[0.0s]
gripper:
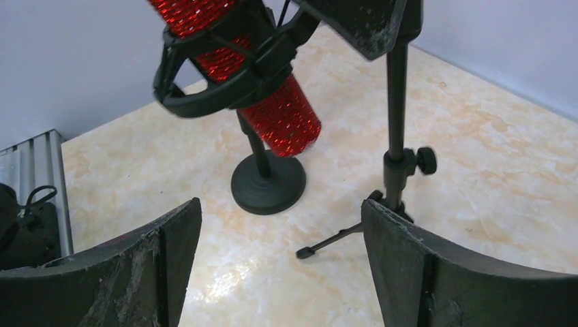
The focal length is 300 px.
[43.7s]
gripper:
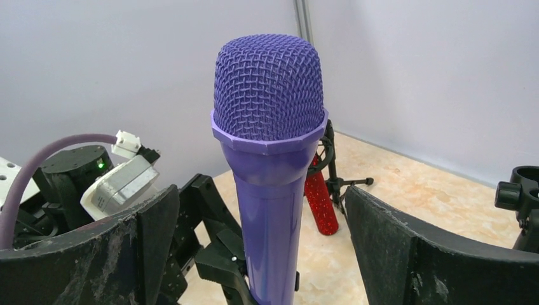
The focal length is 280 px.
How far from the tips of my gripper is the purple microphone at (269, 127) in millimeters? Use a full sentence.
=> The separation between the fingertips and the purple microphone at (269, 127) measures 59 millimetres.
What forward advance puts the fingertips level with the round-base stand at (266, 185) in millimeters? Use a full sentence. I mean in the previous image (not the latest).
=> The fingertips would come level with the round-base stand at (266, 185) after a forward move of 165 millimetres.
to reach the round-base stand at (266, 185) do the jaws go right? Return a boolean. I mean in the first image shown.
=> False
